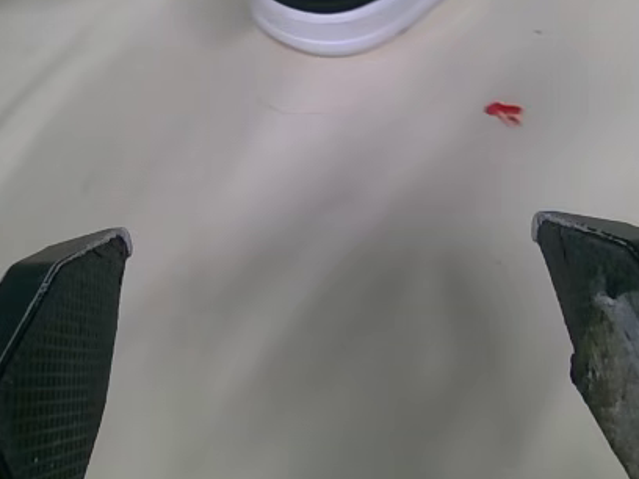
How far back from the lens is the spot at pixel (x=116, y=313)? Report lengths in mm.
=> 101 millimeters
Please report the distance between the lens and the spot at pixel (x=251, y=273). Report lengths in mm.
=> 199 millimeters
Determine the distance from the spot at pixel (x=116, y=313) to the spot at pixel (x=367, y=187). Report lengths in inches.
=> 4.9 inches
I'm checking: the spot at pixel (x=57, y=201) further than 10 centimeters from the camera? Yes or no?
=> Yes
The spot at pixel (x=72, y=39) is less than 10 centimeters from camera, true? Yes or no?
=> No
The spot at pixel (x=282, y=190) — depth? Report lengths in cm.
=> 21.6 centimeters
